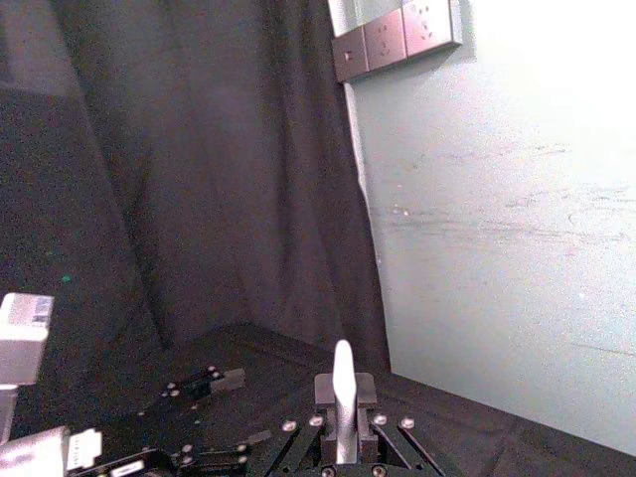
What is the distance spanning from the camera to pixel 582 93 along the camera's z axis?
22.34 inches

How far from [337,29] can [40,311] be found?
776 mm

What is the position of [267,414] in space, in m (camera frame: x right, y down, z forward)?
(-0.066, 0.234, 0.518)

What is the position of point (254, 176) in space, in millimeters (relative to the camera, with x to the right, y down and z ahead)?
(-130, -131, 817)

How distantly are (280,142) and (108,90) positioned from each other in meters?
0.327

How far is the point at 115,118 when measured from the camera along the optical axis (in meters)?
0.672

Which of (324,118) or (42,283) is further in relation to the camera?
(324,118)

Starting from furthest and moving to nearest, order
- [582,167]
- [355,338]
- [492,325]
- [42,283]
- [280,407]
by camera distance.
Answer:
[355,338] > [492,325] > [42,283] > [582,167] > [280,407]

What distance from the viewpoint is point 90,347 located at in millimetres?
687

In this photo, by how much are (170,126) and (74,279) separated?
31.9 centimetres

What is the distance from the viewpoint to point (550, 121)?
0.606 metres

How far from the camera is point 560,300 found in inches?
25.94

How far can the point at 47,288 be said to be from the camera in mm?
642

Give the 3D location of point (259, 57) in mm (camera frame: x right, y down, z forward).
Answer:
(-114, -363, 776)

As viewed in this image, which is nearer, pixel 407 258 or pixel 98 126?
pixel 98 126

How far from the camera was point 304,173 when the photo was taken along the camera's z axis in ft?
2.799

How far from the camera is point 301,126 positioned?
0.835m

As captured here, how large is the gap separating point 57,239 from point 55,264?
0.137 feet

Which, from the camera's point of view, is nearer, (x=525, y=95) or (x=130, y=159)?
(x=525, y=95)

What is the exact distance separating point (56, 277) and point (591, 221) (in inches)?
34.09

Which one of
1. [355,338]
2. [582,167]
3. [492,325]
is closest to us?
[582,167]

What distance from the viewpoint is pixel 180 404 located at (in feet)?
1.142

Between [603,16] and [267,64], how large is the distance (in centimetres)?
55.5
